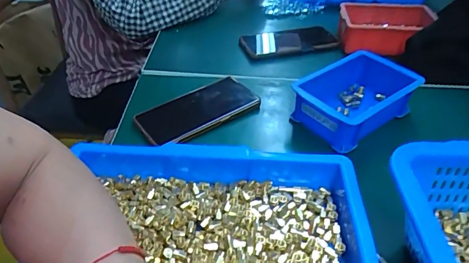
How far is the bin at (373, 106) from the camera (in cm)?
49.4
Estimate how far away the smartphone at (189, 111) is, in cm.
51.5
